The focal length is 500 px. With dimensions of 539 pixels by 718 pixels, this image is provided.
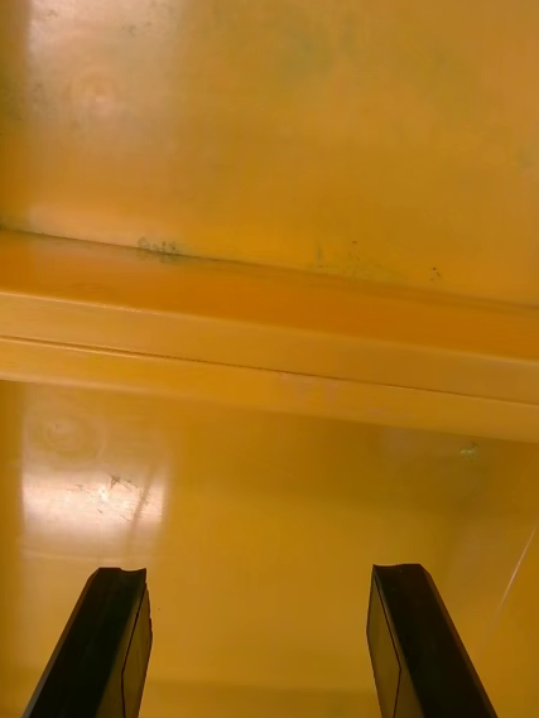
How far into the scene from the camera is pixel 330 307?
0.602 ft

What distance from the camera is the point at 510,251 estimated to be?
21.3 centimetres

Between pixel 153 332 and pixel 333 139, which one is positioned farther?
pixel 333 139

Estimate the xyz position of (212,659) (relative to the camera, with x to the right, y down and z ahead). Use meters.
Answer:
(-0.035, 0.183, 0.302)

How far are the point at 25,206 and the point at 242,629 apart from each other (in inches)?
10.05

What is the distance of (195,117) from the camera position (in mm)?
187

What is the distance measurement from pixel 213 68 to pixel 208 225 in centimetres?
5.8

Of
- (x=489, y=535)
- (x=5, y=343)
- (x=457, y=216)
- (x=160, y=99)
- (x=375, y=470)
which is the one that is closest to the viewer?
(x=5, y=343)

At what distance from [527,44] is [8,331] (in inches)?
8.30

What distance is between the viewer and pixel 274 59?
18.1 centimetres

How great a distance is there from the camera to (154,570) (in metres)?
0.273

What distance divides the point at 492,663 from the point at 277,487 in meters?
0.190

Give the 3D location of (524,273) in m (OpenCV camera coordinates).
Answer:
(0.112, -0.038, 0.217)

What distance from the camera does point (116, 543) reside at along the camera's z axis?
0.264m

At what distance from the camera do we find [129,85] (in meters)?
0.182

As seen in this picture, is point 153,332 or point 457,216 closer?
point 153,332

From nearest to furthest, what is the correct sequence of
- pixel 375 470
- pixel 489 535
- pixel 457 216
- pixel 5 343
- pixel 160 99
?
1. pixel 5 343
2. pixel 160 99
3. pixel 457 216
4. pixel 375 470
5. pixel 489 535

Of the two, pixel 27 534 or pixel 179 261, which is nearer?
pixel 179 261

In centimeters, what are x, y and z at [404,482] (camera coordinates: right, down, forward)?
(7.0, 6.4, 25.7)

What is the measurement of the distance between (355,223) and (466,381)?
0.081 meters

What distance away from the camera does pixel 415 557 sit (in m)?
0.278

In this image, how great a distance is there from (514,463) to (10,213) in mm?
264

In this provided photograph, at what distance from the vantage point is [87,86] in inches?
7.14
